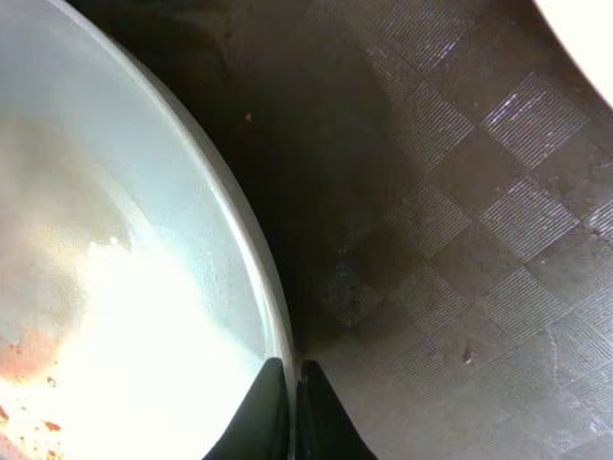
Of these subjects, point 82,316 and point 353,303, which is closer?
point 353,303

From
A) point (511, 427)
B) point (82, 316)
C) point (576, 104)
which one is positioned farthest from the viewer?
point (82, 316)

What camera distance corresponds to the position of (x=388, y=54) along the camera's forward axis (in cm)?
7.9

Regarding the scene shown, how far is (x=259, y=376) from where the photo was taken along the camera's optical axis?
83mm

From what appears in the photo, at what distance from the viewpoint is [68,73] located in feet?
0.333

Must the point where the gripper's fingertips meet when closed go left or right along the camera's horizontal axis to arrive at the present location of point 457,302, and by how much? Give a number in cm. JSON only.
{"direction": "right", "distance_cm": 3.6}

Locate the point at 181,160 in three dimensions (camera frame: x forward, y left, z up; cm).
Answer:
(9.8, 3.0, 1.7)

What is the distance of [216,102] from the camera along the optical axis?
3.62 inches

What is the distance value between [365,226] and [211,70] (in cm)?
4.8

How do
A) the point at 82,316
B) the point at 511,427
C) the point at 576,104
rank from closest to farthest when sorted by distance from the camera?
the point at 576,104 < the point at 511,427 < the point at 82,316

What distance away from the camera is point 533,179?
7.8 centimetres

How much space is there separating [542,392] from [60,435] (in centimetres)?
15.1

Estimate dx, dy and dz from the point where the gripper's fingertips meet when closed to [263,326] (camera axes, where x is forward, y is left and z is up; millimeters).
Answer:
(8, 7, 11)

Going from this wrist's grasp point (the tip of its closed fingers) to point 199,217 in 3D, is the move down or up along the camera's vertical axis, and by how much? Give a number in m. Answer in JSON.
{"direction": "up", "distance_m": 0.037}

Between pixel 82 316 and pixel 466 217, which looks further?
pixel 82 316

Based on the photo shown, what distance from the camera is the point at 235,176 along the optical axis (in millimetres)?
97

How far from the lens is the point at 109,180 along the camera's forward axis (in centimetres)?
10.7

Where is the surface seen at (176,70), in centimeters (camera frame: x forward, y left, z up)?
(9.3, 3.0, 3.6)

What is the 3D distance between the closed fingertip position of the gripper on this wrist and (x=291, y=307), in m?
0.017

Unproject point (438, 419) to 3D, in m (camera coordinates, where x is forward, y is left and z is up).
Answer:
(0.099, -0.031, -0.045)

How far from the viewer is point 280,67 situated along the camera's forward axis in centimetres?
8.5

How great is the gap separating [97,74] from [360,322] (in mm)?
87

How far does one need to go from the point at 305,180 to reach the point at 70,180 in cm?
6.8

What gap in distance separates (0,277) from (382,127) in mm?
132

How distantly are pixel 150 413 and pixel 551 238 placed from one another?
118 millimetres

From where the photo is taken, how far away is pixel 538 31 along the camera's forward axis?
71 millimetres

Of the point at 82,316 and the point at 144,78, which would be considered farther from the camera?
the point at 82,316
